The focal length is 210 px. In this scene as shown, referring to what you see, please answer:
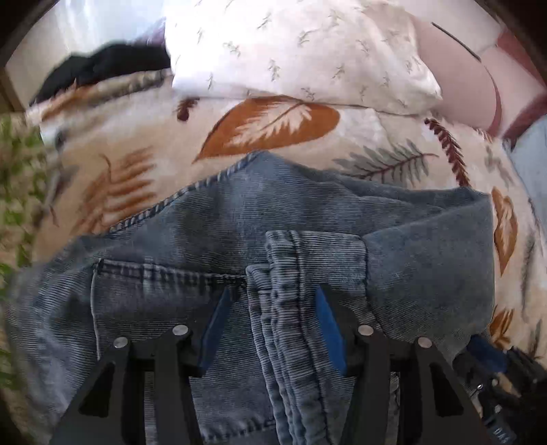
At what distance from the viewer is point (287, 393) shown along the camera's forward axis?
8.5cm

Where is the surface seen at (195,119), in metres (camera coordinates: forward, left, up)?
(0.202, 0.085, 0.131)

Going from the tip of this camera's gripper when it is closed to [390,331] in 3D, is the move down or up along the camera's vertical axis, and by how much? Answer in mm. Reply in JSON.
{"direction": "down", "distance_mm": 21}

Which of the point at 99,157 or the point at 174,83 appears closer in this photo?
the point at 99,157

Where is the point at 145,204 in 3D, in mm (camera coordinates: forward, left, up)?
(152, 104, 25)

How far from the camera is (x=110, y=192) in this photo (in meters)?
0.157

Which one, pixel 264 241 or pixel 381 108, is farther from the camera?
pixel 381 108

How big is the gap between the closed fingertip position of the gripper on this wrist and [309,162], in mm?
113

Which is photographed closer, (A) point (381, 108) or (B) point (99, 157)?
(B) point (99, 157)

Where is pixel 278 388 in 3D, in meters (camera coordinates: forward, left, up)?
(0.091, -0.005, -0.082)

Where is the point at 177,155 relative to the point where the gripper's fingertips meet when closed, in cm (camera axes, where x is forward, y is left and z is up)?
(4.6, 8.8, 11.0)

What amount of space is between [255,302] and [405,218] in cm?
11.4

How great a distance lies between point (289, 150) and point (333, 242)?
0.354ft

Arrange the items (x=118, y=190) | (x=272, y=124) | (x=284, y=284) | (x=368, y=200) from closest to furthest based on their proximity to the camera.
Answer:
(x=284, y=284) → (x=368, y=200) → (x=118, y=190) → (x=272, y=124)

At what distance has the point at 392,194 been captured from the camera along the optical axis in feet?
0.447

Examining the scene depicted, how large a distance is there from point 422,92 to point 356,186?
225mm

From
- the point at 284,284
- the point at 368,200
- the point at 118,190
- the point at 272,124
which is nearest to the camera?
the point at 284,284

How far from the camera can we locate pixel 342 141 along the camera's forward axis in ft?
0.621

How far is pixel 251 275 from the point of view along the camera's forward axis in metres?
0.109

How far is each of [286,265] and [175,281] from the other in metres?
0.060

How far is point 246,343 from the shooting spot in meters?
0.103

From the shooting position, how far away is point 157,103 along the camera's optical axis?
0.711ft

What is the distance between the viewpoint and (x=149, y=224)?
0.383ft

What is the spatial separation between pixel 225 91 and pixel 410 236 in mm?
257

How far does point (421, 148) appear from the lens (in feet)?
0.645

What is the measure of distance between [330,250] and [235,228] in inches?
2.15

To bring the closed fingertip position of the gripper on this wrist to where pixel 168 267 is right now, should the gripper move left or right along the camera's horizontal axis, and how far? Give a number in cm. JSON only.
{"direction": "left", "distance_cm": 5.5}
